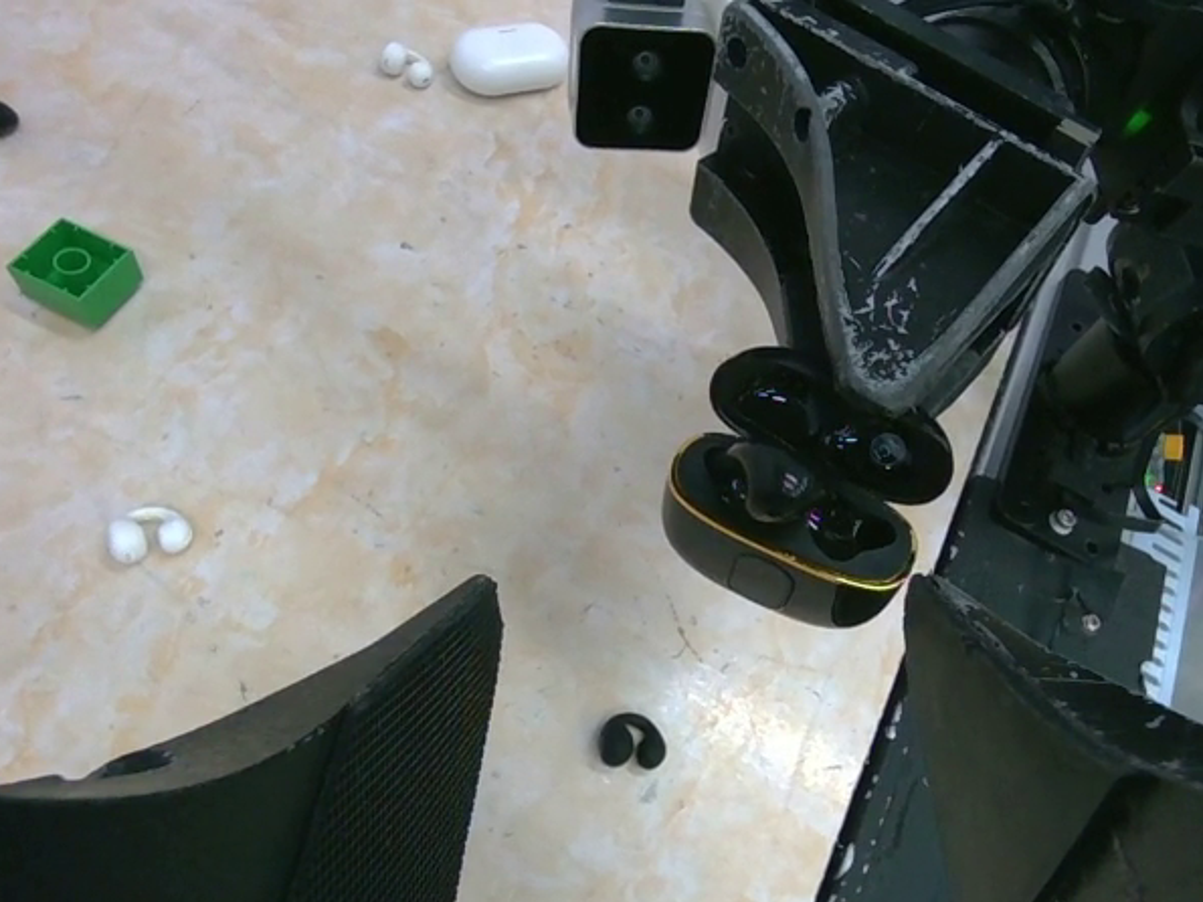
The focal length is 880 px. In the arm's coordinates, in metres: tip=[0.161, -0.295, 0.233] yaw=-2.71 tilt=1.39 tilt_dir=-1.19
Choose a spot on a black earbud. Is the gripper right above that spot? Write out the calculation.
Black earbud: at (621, 747)
Spot straight below the gripper: (566, 807)
Gap right in the image: about 0.019 m
Gap up in the image: about 0.022 m
Image right, in the arm's axes = (cos(yaw), sin(yaw)) = (cos(-2.71), sin(-2.71)) = (-0.908, -0.418)
Image up, in the arm's axes = (-sin(yaw), cos(yaw)) = (0.418, -0.908)
Move = gap right * image right + gap up * image up = 0.019 * (-0.908, -0.418) + 0.022 * (0.418, -0.908) = (-0.008, -0.028) m
Target = tip + move = (0.161, -0.295) + (-0.008, -0.028) = (0.153, -0.323) m
Distance to move = sqrt((-0.008)^2 + (-0.028)^2) = 0.029 m
Lined up (within 0.02 m)? 0.029 >= 0.02, so no
